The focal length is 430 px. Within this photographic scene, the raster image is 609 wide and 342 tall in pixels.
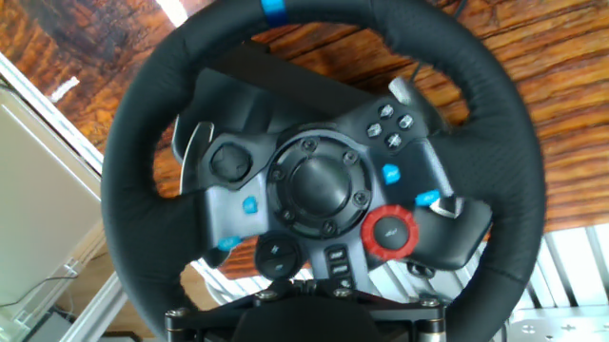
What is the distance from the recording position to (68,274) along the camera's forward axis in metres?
1.941

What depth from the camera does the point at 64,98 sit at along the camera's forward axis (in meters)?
0.557

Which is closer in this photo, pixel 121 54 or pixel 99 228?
pixel 121 54

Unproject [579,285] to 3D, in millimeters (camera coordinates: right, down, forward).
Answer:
(314, 125, 498)

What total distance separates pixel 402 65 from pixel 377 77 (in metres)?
0.026

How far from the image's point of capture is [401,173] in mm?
278

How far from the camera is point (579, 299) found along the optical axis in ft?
1.682

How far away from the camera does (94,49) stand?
0.485 meters

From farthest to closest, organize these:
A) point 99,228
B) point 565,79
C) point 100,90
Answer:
point 99,228 > point 100,90 > point 565,79

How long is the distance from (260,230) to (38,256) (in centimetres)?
196.6

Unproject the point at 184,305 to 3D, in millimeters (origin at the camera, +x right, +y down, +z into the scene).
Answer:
(-77, 80, 268)

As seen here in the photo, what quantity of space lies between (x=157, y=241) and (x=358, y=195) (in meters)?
0.131

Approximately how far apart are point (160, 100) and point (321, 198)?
0.393 feet

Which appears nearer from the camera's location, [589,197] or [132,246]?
[132,246]

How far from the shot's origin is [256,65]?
0.365 metres

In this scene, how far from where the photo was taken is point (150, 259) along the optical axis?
0.268 metres

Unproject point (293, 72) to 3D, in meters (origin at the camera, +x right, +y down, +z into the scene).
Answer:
(-0.012, -0.089, 0.366)

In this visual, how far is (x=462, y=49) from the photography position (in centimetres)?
26.4

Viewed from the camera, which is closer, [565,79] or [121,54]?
[565,79]

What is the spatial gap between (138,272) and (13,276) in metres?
1.903

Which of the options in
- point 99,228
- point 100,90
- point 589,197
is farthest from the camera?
point 99,228

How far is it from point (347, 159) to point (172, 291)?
0.138 m

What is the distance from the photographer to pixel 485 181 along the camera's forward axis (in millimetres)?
266
